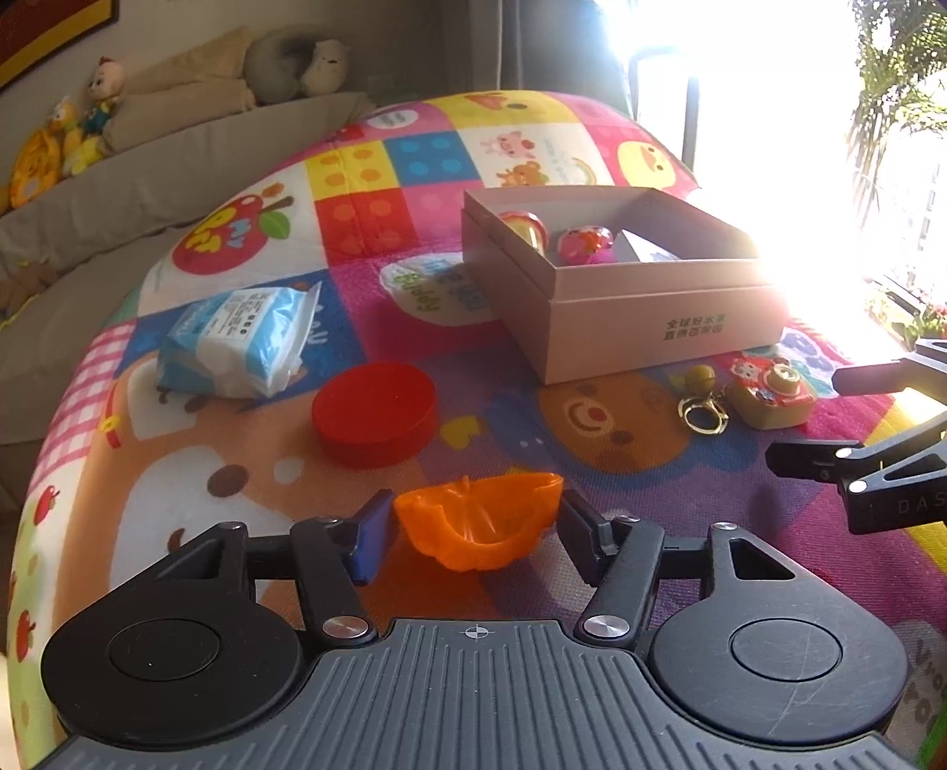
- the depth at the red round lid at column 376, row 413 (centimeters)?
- 20.9 centimeters
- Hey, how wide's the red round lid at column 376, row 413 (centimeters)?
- 6.1 centimeters
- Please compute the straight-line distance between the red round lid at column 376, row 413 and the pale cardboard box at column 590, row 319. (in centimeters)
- 11.9 centimeters
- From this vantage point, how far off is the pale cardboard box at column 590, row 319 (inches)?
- 8.9 inches
